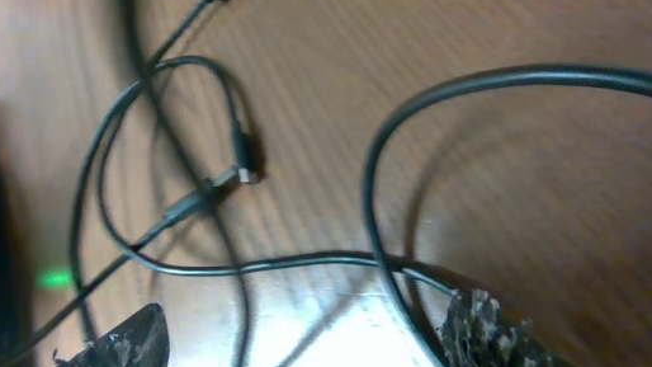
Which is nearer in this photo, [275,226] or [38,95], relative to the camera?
[275,226]

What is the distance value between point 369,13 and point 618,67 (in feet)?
0.320

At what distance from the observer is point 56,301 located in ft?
0.837

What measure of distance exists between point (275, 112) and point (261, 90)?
16 mm

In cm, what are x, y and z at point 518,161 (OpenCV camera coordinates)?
(6.6, -0.7, 14.7)

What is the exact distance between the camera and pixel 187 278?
20.5 cm

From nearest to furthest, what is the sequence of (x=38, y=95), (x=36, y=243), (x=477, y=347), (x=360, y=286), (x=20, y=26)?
(x=477, y=347), (x=360, y=286), (x=36, y=243), (x=38, y=95), (x=20, y=26)

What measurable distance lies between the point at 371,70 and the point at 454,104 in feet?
0.133

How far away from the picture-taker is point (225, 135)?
21.4cm

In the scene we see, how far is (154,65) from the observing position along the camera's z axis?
0.257 m

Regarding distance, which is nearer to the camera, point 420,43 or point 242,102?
point 420,43

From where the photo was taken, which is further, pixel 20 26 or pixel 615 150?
pixel 20 26

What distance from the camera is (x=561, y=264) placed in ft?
0.441

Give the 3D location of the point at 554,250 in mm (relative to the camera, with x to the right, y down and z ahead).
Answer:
(73, 22, 136)

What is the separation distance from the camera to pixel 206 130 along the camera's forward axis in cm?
22.1

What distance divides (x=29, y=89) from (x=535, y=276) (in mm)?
396

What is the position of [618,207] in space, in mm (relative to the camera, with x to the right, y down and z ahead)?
(89, 7, 131)

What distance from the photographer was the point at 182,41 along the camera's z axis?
0.249m

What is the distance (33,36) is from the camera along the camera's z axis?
0.355 metres

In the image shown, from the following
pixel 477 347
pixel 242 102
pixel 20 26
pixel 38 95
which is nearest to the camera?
pixel 477 347

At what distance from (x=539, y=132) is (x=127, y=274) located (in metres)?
0.216

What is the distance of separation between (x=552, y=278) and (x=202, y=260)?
15.1 centimetres

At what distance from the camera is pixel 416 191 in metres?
0.161
